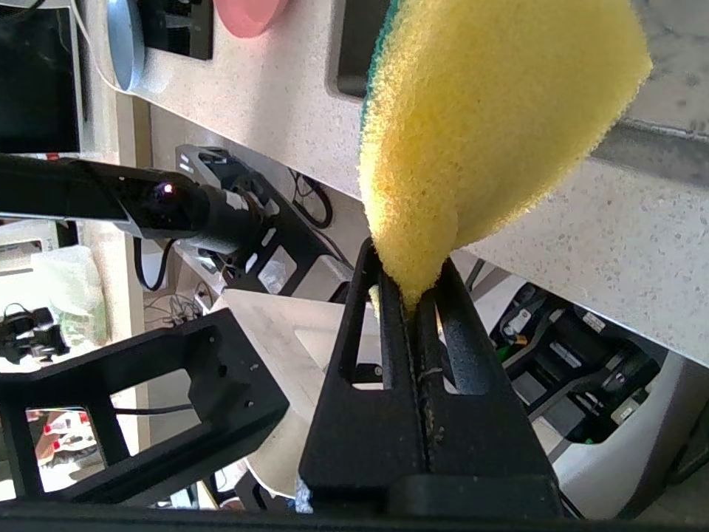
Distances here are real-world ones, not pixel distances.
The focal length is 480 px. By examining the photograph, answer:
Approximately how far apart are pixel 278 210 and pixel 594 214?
445mm

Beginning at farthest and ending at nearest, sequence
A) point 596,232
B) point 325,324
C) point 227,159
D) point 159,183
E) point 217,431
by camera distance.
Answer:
point 227,159 > point 159,183 > point 325,324 > point 596,232 > point 217,431

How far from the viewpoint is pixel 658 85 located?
455 millimetres

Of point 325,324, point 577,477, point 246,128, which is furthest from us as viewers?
point 577,477

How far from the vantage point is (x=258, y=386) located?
301 millimetres

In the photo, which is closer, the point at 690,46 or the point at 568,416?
the point at 690,46

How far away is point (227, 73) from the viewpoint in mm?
701

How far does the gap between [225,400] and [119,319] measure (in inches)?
52.22

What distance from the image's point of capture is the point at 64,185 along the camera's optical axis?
480 millimetres

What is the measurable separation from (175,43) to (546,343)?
37.52 inches

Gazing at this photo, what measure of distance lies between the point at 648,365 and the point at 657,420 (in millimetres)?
131

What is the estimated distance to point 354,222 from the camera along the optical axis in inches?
74.78

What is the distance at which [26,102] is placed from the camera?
1.250 meters

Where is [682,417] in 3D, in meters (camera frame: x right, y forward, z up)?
(0.615, 0.875, -0.283)

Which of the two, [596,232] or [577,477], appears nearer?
[596,232]

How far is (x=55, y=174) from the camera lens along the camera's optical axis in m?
0.472

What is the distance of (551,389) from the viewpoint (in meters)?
0.979

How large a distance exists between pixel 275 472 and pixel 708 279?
11.55 inches

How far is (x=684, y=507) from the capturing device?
1.087 m

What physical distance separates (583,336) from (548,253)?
2.471ft

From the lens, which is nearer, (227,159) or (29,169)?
(29,169)

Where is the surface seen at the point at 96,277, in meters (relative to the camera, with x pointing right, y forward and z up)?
(-0.857, 1.571, -0.038)

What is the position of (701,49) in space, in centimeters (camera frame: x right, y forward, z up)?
(31.6, 42.5, 19.7)
